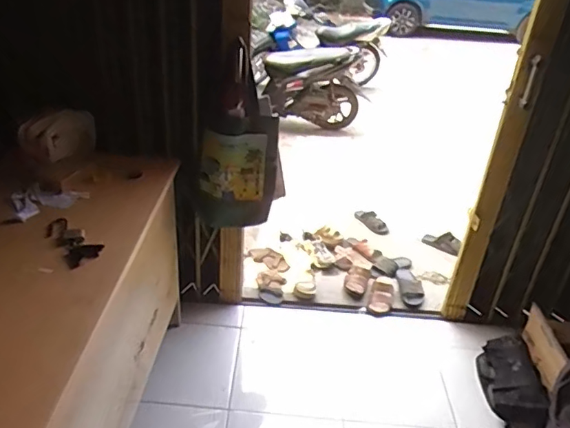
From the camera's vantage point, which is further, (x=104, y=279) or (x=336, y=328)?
(x=336, y=328)

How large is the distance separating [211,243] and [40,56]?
1.320 meters

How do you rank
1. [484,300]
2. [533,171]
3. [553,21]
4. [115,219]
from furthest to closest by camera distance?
[484,300] → [533,171] → [553,21] → [115,219]

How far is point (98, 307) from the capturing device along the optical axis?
1.097 meters

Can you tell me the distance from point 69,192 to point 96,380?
22.55 inches

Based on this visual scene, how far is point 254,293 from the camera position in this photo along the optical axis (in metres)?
2.278

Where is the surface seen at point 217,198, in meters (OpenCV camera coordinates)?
(-0.248, -0.058, 1.812)

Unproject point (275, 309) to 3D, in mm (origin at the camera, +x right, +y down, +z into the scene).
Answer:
(-42, 423, 2217)

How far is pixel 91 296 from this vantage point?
113.7 cm

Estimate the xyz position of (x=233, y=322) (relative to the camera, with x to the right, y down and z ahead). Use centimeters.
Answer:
(-21.8, 45.7, 211.4)

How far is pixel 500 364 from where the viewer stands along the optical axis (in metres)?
1.901

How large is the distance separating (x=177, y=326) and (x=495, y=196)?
1351 mm

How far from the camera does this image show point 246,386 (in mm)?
2256

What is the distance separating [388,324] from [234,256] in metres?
0.743

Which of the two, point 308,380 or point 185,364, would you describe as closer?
point 185,364

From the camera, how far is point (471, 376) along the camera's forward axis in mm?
1924

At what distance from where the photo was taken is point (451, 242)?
2.763 meters

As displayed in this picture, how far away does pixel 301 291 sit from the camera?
2263 mm

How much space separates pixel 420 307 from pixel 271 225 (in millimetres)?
821

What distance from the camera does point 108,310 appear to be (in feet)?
3.673

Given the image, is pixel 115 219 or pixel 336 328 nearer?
pixel 115 219

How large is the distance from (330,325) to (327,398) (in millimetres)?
325

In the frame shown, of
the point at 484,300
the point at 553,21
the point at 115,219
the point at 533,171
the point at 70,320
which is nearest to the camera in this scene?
the point at 70,320
